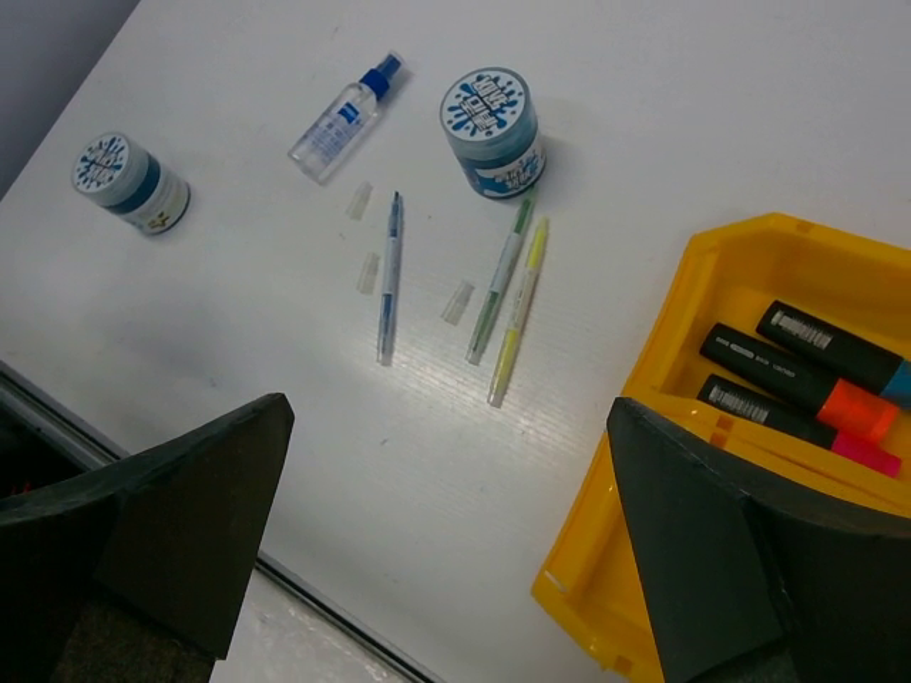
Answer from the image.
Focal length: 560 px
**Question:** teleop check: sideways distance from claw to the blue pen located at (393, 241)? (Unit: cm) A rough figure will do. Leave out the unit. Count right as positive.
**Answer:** -5

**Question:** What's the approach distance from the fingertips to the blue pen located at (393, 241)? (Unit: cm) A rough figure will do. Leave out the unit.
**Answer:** 26

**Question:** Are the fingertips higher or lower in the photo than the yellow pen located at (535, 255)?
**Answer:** lower

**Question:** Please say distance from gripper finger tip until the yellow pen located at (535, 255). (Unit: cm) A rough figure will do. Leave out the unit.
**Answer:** 27

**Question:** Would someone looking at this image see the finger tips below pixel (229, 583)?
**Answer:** no

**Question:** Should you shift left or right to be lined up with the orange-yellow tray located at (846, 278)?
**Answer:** right

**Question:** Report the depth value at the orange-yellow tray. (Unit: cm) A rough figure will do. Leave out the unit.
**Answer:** 30

